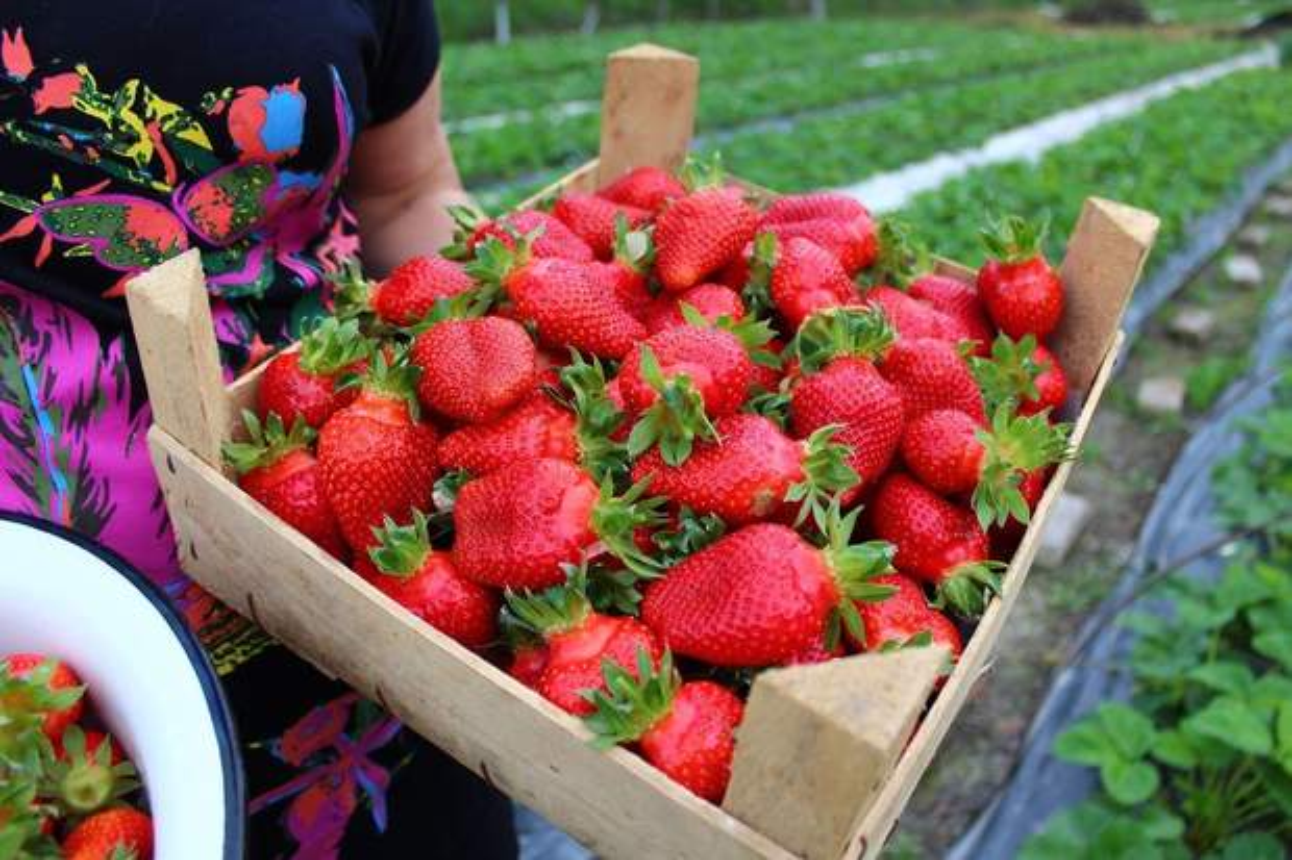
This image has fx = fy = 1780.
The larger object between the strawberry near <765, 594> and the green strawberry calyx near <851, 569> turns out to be the strawberry.
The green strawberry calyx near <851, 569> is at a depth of 50.5 centimetres.
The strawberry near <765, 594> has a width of 4.0 centimetres.
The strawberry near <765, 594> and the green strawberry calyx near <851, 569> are 2.9 centimetres apart.
